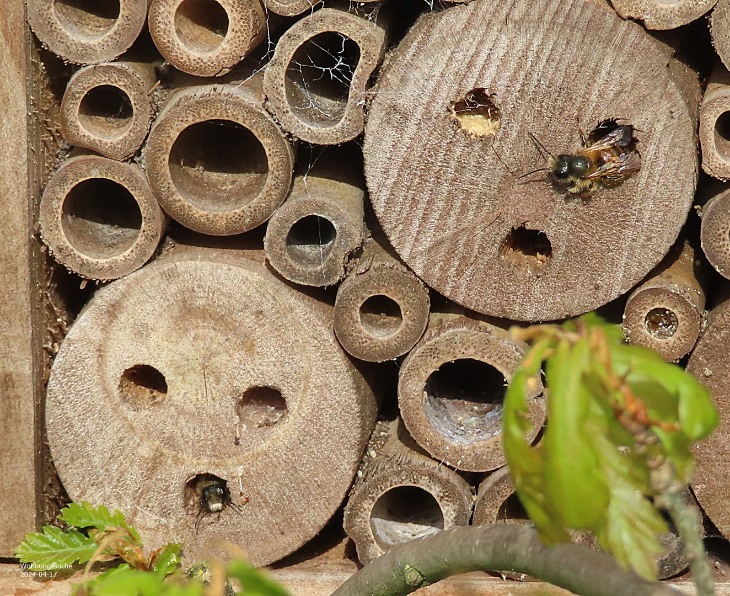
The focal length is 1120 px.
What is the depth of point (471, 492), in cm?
15.8
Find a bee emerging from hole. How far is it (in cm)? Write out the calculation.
Position in the image: (594, 159)
Edge pixels: (520, 176), (635, 144)
Size in the image = sqrt((635 - 520)^2 + (176 - 144)^2) = 119 px
Real size ≈ 1.5 cm
Distance = focal length * real size / size in the image = 1120 * 1.5 / 119 = 14.1 cm
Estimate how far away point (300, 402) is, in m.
0.16
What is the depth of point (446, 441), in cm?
15.3
